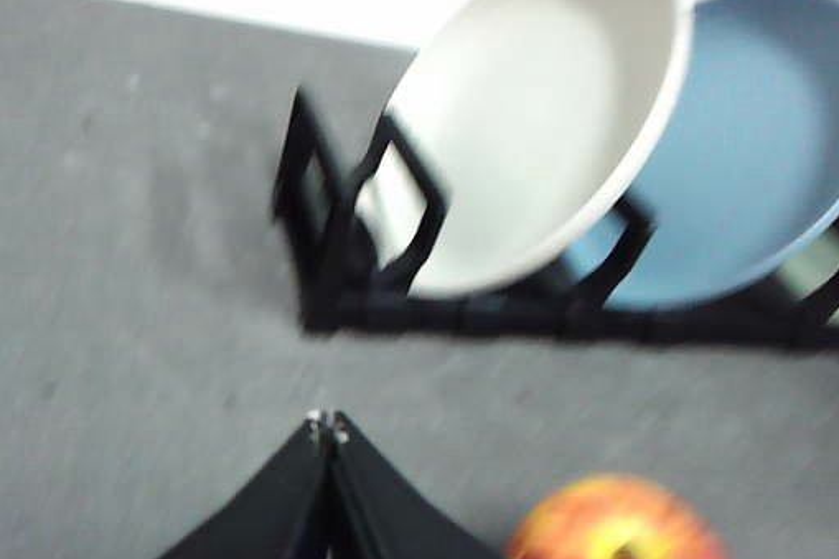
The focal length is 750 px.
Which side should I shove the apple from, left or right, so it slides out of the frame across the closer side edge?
left
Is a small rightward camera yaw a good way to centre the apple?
yes
